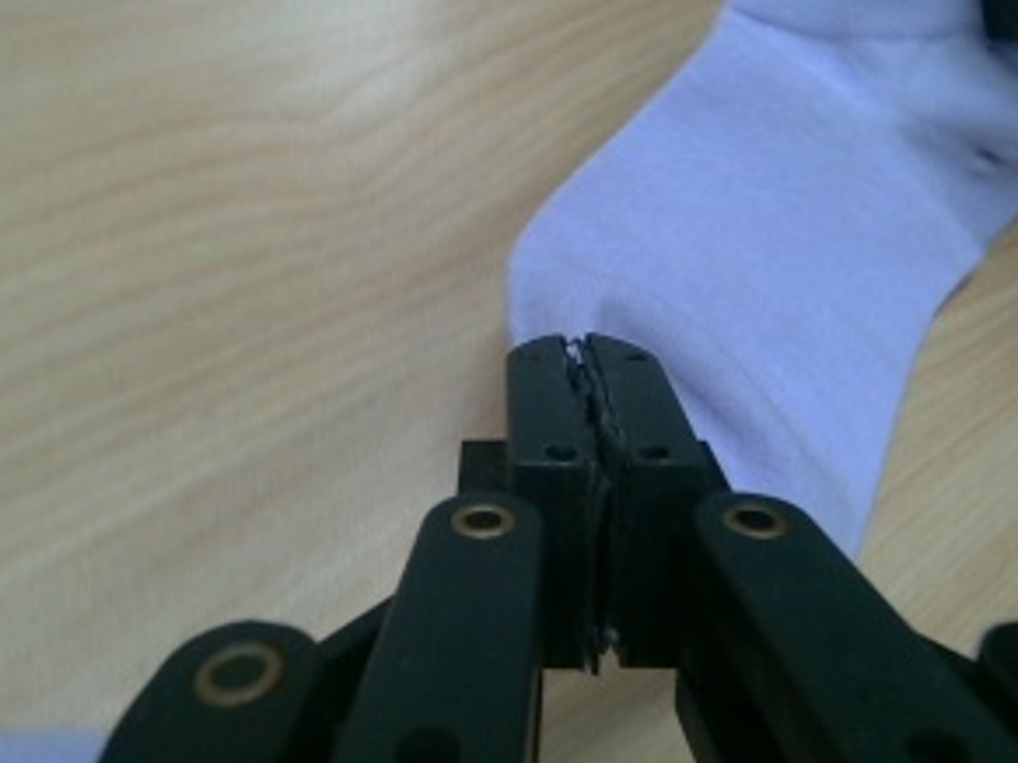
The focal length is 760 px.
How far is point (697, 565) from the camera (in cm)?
7.1
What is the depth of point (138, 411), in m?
0.138
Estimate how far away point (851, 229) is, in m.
0.182
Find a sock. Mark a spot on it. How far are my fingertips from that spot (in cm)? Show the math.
Where the fingertips would meet: at (561, 407), depth ≈ 11.4 cm
Sock: at (760, 239), depth ≈ 17.7 cm
Ahead = object depth - fingertip depth = 17.7 - 11.4 = 6.3 cm
Right of the fingertips ≈ 5.2 cm
Down from the fingertips ≈ -3.5 cm
Distance = √(ahead² + right² + down²) = √(6.3² + 5.2² + (-3.5)²) = 8.9 cm
